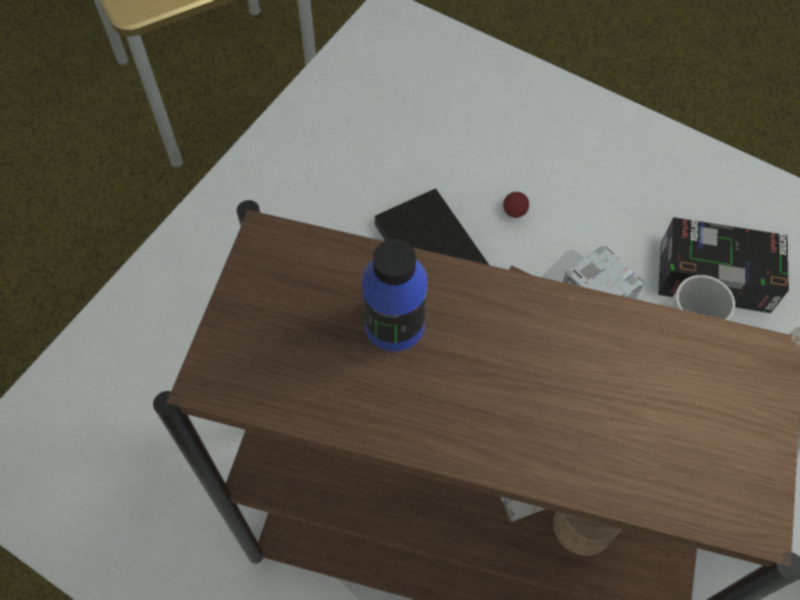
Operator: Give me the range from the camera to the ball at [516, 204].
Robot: 1.324 m.
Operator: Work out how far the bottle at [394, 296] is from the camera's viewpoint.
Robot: 0.627 m.
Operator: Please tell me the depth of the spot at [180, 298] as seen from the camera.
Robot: 1.285 m.
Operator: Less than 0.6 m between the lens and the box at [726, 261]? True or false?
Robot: False.
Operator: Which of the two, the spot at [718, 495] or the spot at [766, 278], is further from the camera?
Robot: The spot at [766, 278].
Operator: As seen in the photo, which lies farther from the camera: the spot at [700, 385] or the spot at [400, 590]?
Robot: The spot at [400, 590].
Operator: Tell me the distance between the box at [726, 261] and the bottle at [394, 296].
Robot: 0.768 m.
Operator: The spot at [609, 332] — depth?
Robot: 0.703 m.
